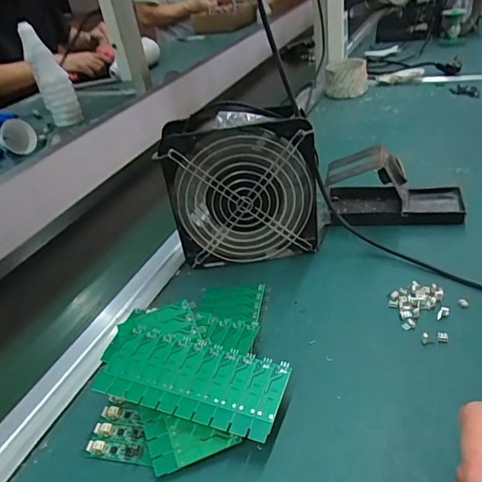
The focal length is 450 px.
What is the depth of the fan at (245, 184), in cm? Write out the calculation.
Endpoints: (233, 101), (233, 263)
Actual size ~ 17.3 cm
Apparent size = 263 - 101 = 162 px
Distance from the camera = focal length * actual size / apparent size = 450 * 17.3 / 162 = 48.1 cm
